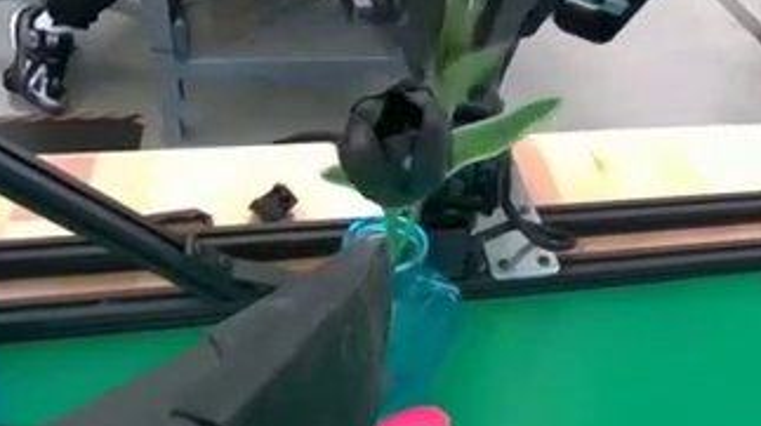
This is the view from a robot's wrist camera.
finger-to-dark tulip at column 396, row 135 gap (m) = 0.248
the leaf at column 486, row 137 left or right of hand = left
gripper advance to level with the leaf at column 486, row 137 (m) = 0.309
